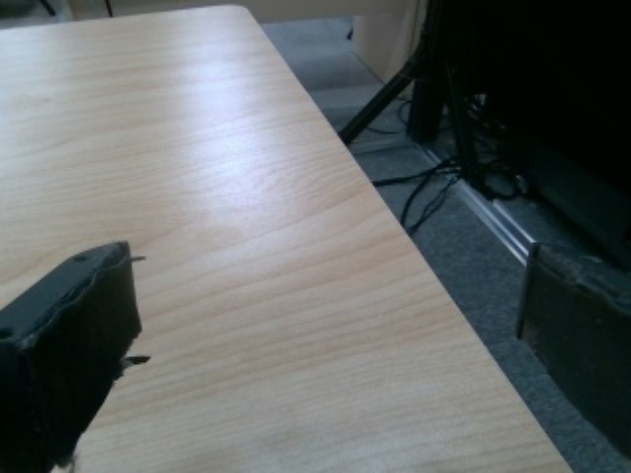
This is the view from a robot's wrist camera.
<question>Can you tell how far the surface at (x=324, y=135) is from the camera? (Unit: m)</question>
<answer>0.248 metres</answer>
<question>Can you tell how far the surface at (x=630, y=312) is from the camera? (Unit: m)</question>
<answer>0.068 metres</answer>
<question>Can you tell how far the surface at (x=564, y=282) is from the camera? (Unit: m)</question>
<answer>0.079 metres</answer>
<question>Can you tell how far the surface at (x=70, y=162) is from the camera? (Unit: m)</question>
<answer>0.225 metres</answer>
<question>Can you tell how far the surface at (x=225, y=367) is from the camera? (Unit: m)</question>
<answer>0.137 metres</answer>
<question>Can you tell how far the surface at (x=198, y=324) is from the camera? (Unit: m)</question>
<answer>0.149 metres</answer>
